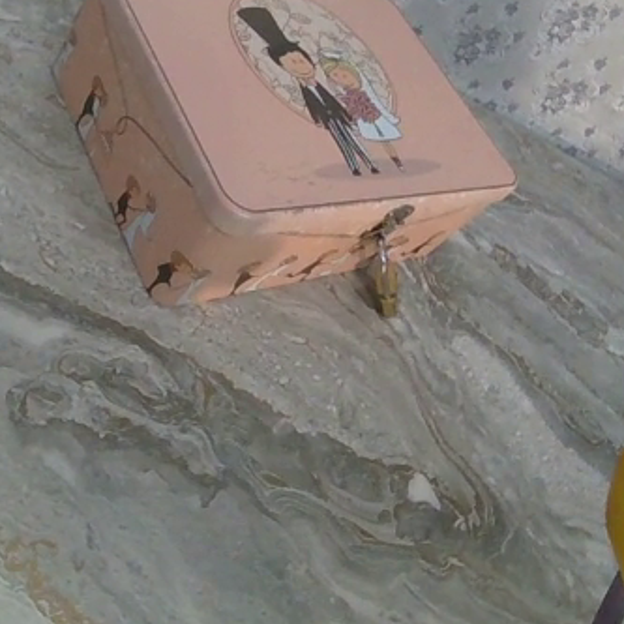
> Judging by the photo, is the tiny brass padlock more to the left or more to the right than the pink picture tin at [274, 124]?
Right.
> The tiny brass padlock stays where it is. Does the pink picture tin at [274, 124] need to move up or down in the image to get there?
Down.
